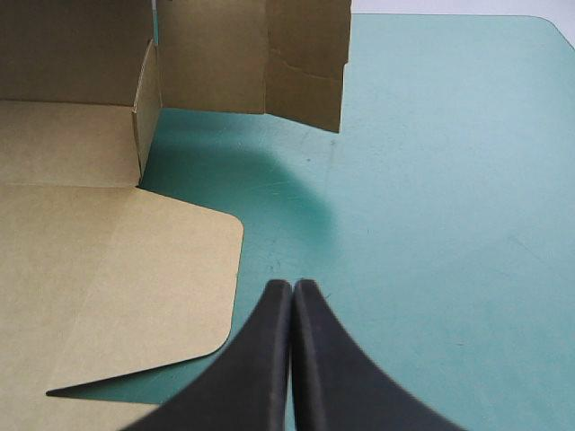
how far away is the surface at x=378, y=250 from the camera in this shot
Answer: 33.9 cm.
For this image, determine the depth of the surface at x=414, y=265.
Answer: 32.8 cm.
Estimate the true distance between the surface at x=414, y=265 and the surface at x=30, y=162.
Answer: 35.4 cm.
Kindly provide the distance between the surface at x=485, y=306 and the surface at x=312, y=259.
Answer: 12.2 cm.
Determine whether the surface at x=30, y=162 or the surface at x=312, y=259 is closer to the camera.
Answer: The surface at x=312, y=259.
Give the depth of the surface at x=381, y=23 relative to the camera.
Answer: 67.5 cm.
